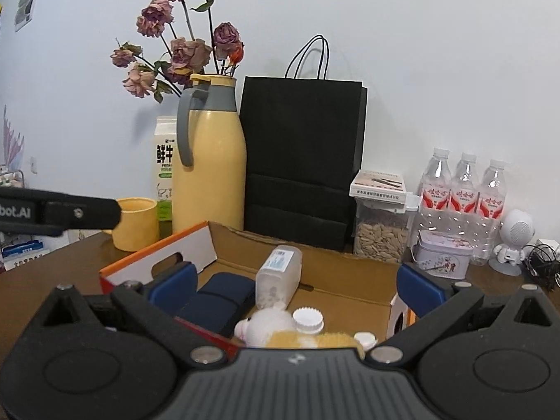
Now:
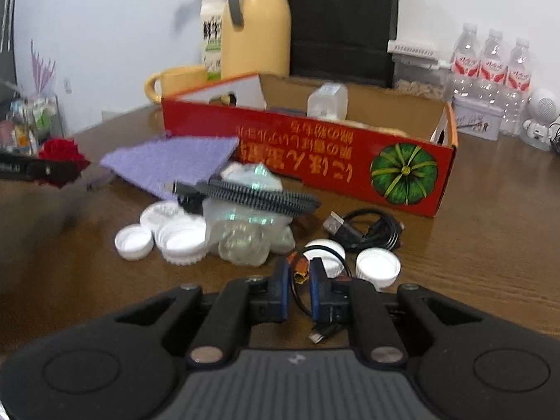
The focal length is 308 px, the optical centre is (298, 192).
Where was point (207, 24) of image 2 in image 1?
[161, 146]
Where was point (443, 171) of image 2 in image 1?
hidden
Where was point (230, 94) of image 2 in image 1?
[177, 253]
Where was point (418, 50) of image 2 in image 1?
[383, 194]
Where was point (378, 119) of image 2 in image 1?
[334, 285]
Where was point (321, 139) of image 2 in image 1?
hidden
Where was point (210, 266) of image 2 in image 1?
out of view
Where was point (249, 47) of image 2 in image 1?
[200, 189]
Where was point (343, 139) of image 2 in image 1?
hidden
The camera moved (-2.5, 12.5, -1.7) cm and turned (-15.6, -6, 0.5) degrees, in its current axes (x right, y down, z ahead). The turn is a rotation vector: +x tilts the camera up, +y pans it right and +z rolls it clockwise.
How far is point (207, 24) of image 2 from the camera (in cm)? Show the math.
Match in image 1: (161, 146)
Lens distortion: too large to triangulate
Depth by eye ≈ 60.2 cm
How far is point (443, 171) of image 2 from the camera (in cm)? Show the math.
Match in image 1: hidden, so can't triangulate
Depth by eye ≈ 23.4 cm
